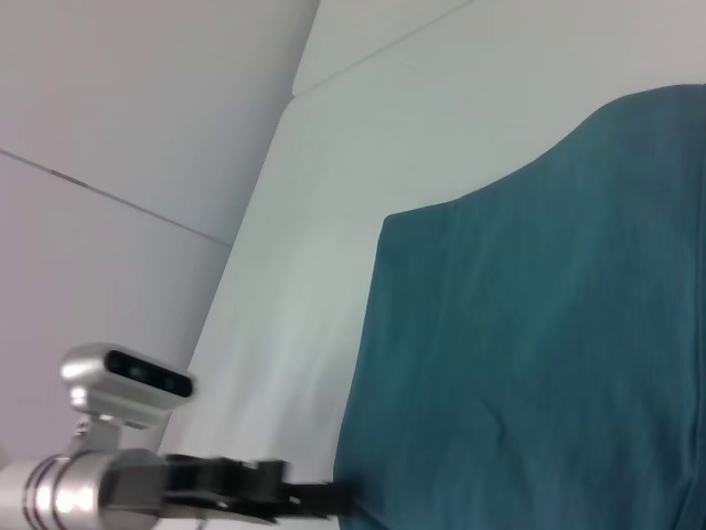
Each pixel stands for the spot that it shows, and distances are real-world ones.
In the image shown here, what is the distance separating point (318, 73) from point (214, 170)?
0.204 metres

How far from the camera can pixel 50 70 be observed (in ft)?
2.710

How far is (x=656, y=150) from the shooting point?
0.334 metres

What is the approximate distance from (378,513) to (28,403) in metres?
0.605

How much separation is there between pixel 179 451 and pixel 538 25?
1.920ft

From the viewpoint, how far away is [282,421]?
57.9 cm

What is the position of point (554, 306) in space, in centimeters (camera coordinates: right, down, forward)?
(10.3, 2.1, 35.6)

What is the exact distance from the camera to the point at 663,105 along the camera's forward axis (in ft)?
1.118

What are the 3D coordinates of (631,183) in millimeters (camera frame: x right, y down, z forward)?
(138, -42, 342)

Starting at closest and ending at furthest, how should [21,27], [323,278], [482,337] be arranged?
[482,337] → [323,278] → [21,27]

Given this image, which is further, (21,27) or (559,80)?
(21,27)

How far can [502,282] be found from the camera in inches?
15.65

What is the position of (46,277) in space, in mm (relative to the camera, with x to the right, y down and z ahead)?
(-390, 13, 842)

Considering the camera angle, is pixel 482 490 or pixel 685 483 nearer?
pixel 685 483

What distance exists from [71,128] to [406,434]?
640 mm

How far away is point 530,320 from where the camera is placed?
36.8 cm

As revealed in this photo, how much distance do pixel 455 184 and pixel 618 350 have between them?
20.3cm

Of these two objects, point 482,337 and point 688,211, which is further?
point 482,337

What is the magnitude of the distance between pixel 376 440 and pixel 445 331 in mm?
85

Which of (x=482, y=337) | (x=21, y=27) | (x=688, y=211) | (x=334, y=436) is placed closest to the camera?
(x=688, y=211)

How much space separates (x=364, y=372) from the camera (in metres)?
0.475

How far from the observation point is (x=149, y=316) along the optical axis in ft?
2.943

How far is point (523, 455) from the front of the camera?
13.08 inches
